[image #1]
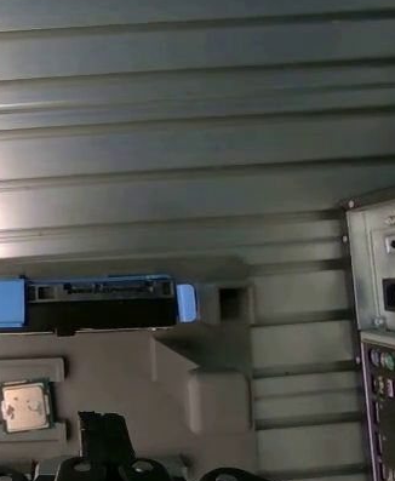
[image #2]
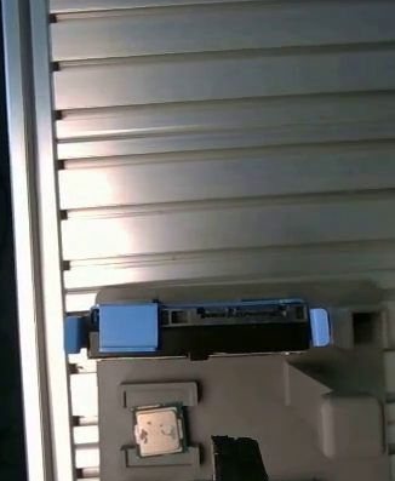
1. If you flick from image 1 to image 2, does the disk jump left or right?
right
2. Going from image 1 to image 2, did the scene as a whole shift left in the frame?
no
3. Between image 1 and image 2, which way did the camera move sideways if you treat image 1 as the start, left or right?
left
